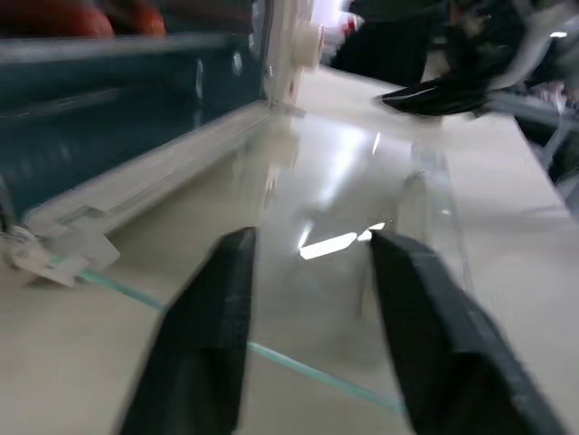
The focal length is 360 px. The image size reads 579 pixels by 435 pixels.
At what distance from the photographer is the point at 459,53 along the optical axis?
225 mm

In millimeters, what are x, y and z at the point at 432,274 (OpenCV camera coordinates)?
(29, 11, 71)

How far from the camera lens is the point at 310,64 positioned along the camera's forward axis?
31.3cm

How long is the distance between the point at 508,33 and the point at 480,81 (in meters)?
0.029

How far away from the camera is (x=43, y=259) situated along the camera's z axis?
12.9 centimetres

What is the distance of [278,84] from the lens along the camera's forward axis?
33.7 centimetres

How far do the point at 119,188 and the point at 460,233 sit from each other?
235mm

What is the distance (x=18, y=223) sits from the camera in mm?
124

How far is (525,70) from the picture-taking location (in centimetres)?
22.5

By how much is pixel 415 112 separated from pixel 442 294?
0.681 ft

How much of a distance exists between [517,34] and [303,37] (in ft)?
0.532

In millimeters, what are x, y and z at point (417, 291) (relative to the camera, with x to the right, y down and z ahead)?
(25, 14, 70)

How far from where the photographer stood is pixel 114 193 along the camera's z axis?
0.164 m

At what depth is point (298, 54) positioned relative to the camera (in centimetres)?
31.4

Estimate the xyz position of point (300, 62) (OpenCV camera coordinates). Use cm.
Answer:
(1.0, -13.9, 31.5)

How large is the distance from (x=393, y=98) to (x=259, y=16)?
5.88 inches

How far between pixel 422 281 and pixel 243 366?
4.0 cm

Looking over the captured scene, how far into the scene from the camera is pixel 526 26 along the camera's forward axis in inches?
8.36
